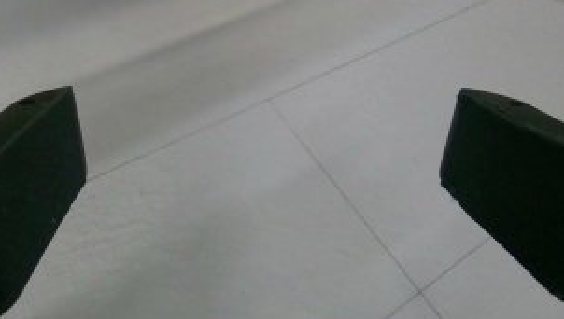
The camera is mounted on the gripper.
* **nearer the camera, the surface at (387, 308) or the surface at (338, 114):** the surface at (387, 308)
* **the surface at (312, 56) depth from viewpoint:** 19 cm
* **more distant: the surface at (424, 120) or the surface at (430, 263):** the surface at (424, 120)
